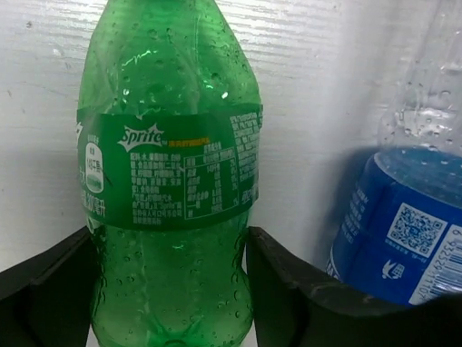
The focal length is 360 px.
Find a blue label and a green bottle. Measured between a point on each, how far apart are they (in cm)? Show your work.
Blue label: pixel (408, 248), depth ≈ 11.7 cm
Green bottle: pixel (169, 114), depth ≈ 9.3 cm
Offset in the image plane ≈ 8.7 cm
Depth offset = 11.7 - 9.3 = 2.4 cm
Distance = √(offset in the image plane² + depth offset²) = √(8.7² + 2.4²) = 9.0 cm
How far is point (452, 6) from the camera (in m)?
0.136
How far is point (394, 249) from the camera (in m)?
0.121
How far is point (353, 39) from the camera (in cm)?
13.9
